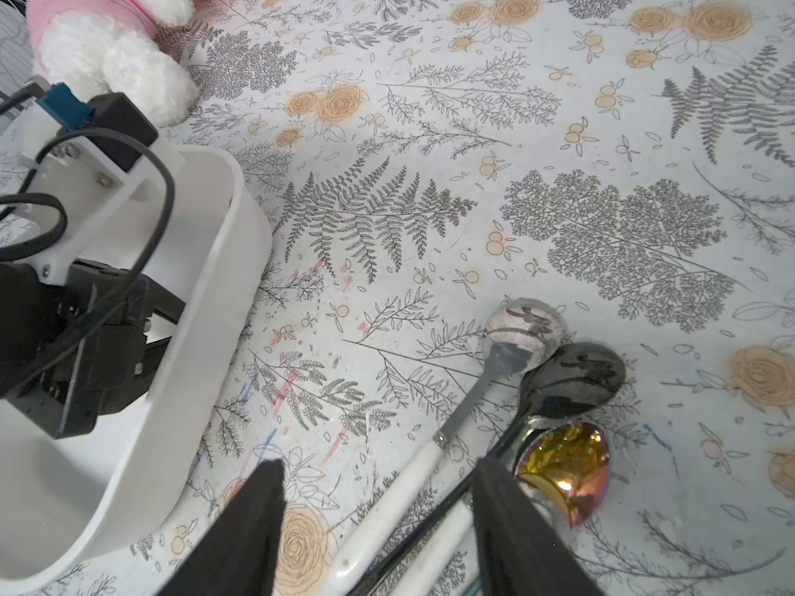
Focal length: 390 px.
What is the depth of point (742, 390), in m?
0.18
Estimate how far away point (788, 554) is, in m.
0.16
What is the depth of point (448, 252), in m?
0.26
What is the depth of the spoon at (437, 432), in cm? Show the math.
Actual size ≈ 16.4 cm
Edge pixels: (342, 544), (547, 305)
Size in pixels = √((547 - 342)² + (544 - 305)²) = 315 px
Distance = focal length × actual size / size in pixels = 390 × 16.4 / 315 = 20.3 cm
